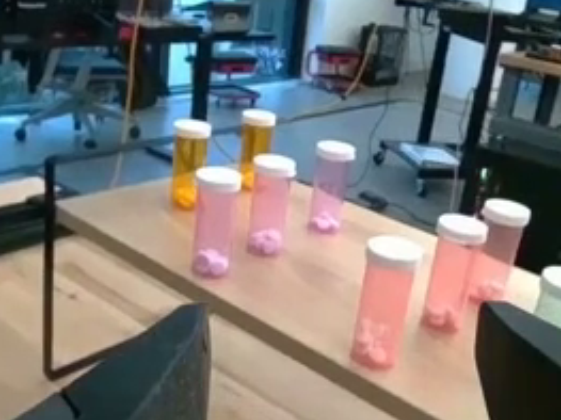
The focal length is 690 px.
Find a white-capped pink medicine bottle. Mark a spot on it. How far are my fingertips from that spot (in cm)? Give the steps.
Where the fingertips would meet: pixel (355, 327), depth ≈ 10.9 cm
White-capped pink medicine bottle: pixel (271, 167), depth ≈ 43.1 cm
Forward = object depth − fingertip depth = 43.1 − 10.9 = 32.2 cm
Right of the fingertips ≈ -2.1 cm
Down from the fingertips ≈ -4.5 cm
Total distance = √(forward² + right² + down²) = √(32.2² + (-2.1)² + (-4.5)²) = 32.6 cm
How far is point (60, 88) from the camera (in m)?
3.665
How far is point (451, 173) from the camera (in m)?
3.785
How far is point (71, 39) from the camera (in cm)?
241.3
